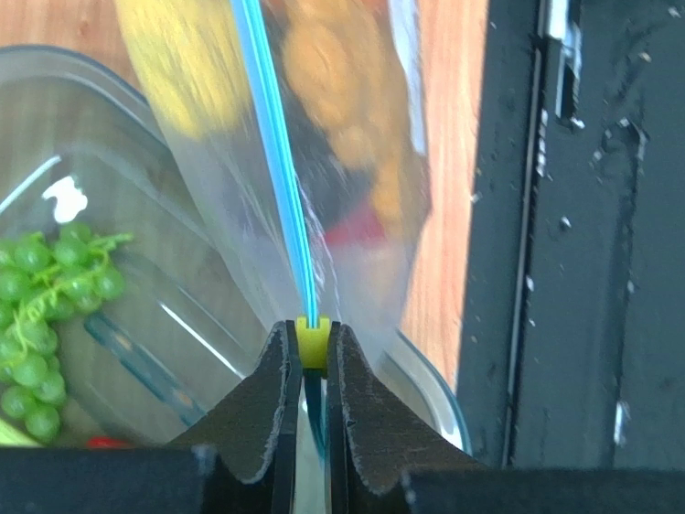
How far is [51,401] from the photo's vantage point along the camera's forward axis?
0.35 metres

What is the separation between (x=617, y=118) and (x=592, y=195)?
0.168 feet

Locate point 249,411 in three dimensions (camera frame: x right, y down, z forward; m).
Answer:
(-0.014, 0.023, 0.089)

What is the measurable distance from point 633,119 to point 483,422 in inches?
8.40

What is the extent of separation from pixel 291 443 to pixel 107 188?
1.118 feet

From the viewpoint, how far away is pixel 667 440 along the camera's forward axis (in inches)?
14.72

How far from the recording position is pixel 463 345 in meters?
0.38

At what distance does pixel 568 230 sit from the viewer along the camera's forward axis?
1.249 feet

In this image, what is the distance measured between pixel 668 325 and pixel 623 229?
0.217ft

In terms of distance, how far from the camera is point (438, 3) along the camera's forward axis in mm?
385

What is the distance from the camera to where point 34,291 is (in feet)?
1.11

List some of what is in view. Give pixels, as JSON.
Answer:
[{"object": "zipper", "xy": [266, 106]}]

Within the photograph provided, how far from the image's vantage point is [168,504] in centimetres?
3.1

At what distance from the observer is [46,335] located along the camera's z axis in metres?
0.33

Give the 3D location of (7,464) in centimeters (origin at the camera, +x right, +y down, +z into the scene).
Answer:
(-1.9, 1.2, 3.2)

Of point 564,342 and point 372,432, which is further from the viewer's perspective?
point 564,342

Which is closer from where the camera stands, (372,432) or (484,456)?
(372,432)
